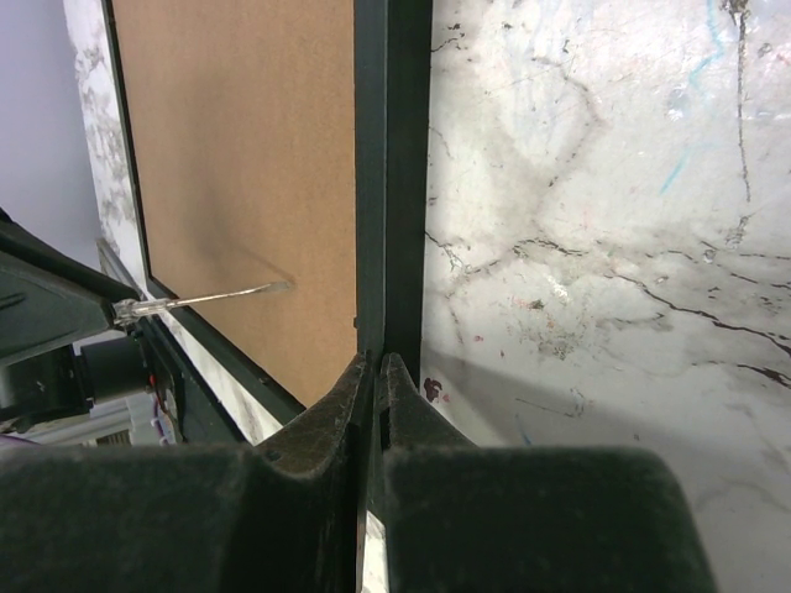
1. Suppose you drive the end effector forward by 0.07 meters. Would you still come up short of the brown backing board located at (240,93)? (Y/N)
Y
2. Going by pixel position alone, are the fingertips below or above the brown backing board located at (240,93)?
below
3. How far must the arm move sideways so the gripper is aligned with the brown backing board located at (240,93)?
left: 0.061 meters
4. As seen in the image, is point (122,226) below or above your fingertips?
above
